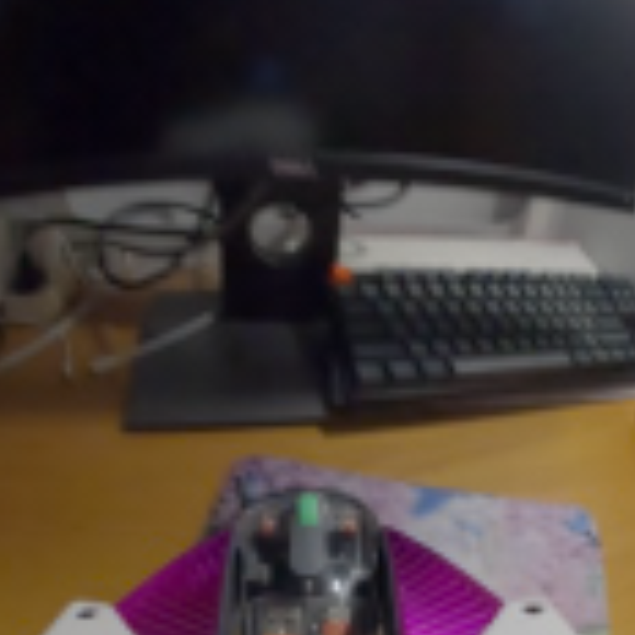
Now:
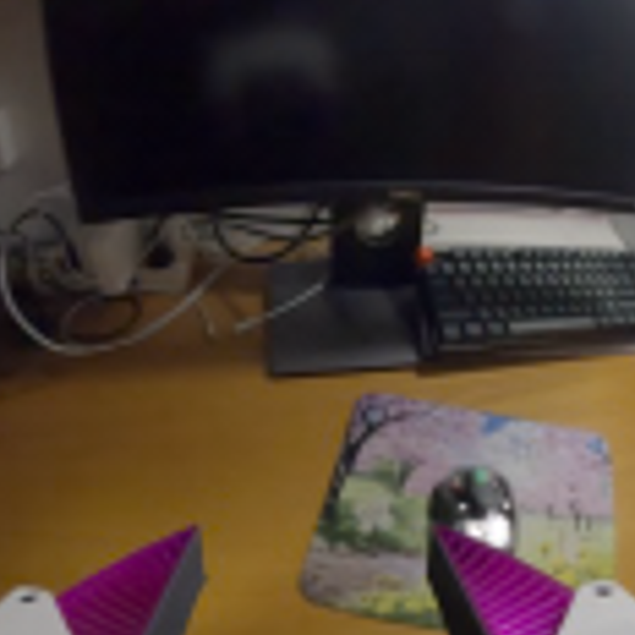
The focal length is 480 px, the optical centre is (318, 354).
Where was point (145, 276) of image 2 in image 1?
[12, 303]
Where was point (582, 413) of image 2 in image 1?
[558, 480]
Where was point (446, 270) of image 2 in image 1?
[367, 294]
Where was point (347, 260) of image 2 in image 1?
[241, 282]
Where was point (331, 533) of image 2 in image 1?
out of view
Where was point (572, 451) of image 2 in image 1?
[545, 535]
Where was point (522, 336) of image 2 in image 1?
[471, 379]
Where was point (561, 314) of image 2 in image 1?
[524, 349]
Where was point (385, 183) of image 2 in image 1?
[265, 150]
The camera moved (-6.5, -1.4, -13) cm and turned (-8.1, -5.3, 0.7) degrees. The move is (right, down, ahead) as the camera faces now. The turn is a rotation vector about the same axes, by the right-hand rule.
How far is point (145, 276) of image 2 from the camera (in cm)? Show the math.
Match in image 1: (12, 303)
Lens distortion: too large to triangulate
Estimated depth ≈ 56.6 cm
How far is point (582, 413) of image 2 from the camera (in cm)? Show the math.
Match in image 1: (558, 480)
Lens distortion: too large to triangulate
Estimated depth ≈ 45.1 cm
